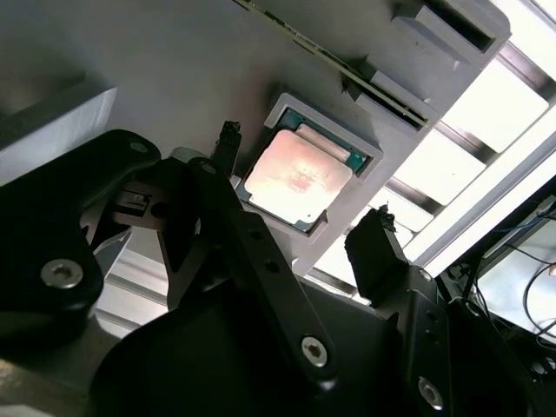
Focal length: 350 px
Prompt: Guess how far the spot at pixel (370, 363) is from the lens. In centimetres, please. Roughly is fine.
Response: 7

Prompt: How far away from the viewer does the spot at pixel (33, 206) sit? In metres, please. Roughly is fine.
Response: 0.07

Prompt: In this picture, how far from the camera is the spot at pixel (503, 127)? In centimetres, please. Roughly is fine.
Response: 18

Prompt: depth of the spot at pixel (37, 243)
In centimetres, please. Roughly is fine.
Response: 6

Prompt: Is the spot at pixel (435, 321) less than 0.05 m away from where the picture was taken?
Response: No.

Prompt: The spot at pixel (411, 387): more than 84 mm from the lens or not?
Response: No.

